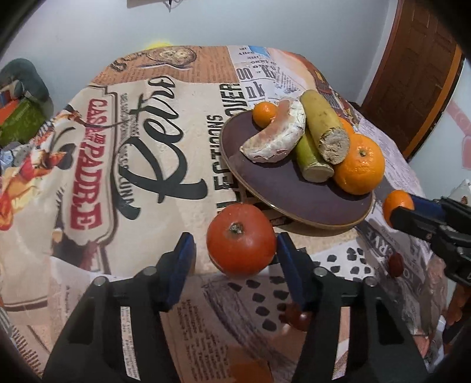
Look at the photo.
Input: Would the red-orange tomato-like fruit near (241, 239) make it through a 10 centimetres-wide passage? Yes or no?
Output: yes
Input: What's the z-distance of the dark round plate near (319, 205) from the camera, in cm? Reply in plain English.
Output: From where the picture was taken, the dark round plate near (319, 205) is about 16.3 centimetres away.
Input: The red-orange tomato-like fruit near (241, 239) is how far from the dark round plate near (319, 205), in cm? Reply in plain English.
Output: Taking depth into account, the dark round plate near (319, 205) and the red-orange tomato-like fruit near (241, 239) are 10.0 centimetres apart.
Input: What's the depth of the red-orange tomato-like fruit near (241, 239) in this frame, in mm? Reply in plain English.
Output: The distance between the lens and the red-orange tomato-like fruit near (241, 239) is 103 millimetres.
